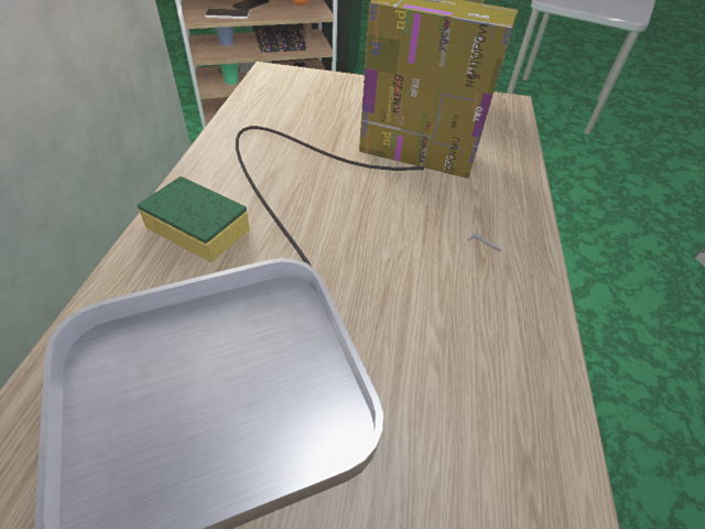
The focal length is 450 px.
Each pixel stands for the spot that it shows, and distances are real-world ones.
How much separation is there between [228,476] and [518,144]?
60.1 centimetres

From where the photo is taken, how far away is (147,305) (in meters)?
0.436

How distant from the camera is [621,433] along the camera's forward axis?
1063mm

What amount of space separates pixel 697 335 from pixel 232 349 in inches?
54.69

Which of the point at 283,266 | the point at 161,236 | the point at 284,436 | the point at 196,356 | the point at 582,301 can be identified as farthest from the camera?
the point at 582,301

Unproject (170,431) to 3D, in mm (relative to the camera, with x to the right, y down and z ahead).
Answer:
(-147, 135, 362)

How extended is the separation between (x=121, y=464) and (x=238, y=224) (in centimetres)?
26.0

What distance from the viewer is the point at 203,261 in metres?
0.493

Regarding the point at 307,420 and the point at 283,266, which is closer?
the point at 307,420

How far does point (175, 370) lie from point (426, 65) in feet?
1.429

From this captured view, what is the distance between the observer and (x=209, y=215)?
49.2 cm

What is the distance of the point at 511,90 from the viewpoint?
80.72 inches

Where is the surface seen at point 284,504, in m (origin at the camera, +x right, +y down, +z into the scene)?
(-0.049, 0.174, 0.326)

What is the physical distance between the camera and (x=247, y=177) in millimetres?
593

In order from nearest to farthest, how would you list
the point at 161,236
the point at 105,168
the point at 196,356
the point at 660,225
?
the point at 196,356 < the point at 161,236 < the point at 105,168 < the point at 660,225

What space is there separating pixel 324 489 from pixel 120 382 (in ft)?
0.650

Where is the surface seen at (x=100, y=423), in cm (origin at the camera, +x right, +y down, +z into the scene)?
(-20.4, 12.9, 36.3)

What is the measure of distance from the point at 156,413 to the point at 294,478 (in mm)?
128

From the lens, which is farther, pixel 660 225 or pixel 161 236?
pixel 660 225

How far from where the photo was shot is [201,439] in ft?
1.178

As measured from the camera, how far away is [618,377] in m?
1.166

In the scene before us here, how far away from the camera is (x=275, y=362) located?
1.344 ft
